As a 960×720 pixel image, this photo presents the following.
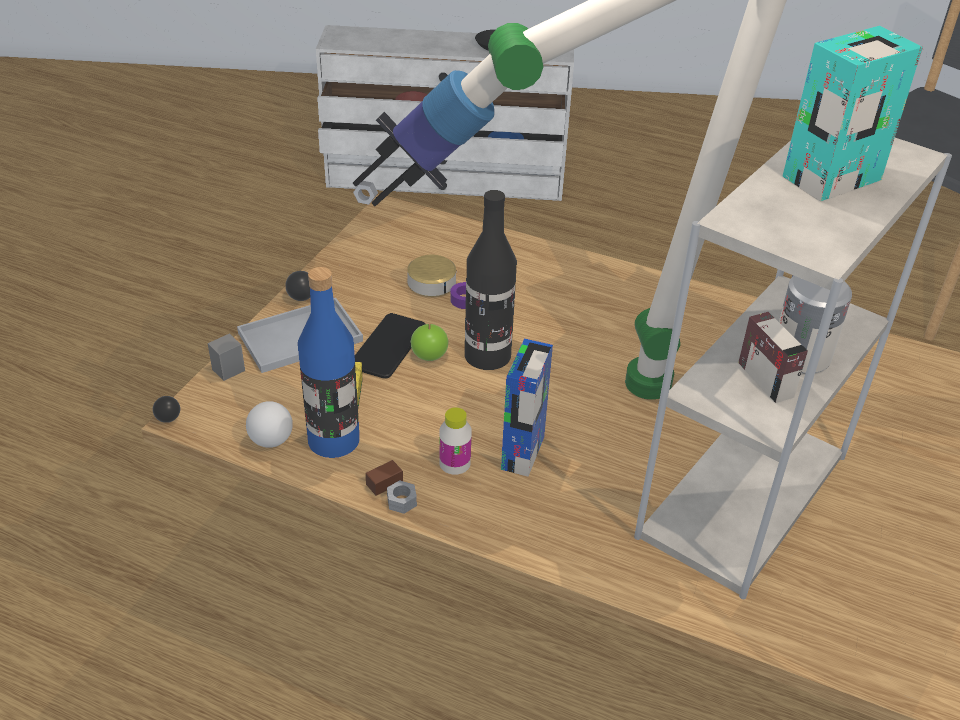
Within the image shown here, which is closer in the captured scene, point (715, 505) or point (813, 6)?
point (715, 505)

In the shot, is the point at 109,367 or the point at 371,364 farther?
the point at 109,367

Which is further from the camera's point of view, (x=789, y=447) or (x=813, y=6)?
(x=813, y=6)

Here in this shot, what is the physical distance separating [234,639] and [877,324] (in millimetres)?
1362

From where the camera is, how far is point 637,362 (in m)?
1.69

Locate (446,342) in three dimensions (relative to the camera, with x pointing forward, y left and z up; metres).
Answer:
(1.708, 0.053, 0.028)

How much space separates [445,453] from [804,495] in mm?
507

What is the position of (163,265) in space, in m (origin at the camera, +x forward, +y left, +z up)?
(3.050, 0.899, 0.268)

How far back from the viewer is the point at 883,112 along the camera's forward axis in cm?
113.6

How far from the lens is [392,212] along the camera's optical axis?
2.06m

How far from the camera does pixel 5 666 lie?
205.0 cm

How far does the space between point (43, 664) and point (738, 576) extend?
1.38m

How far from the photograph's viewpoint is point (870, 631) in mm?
1353

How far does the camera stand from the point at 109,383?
8.748 feet

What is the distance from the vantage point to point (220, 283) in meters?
2.99

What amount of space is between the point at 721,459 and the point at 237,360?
2.463 ft

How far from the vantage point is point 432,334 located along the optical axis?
5.557 feet
